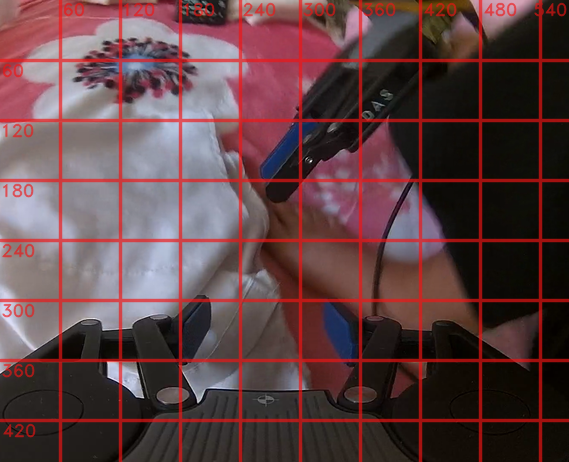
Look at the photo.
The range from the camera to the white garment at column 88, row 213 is 17.6 centimeters.
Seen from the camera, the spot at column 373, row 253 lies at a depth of 29.3 centimeters.
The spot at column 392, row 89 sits 16.4 centimeters from the camera.
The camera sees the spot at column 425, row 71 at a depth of 15.5 centimeters.
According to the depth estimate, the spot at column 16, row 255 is 13.4 centimeters from the camera.
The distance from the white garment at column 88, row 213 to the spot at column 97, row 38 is 24.7 centimeters.
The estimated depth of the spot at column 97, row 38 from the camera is 26.7 centimeters.
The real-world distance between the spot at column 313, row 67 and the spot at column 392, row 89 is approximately 28.4 centimeters.
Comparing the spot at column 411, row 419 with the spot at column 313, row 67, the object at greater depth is the spot at column 313, row 67.
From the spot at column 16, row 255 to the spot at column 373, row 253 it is 28.8 centimeters.
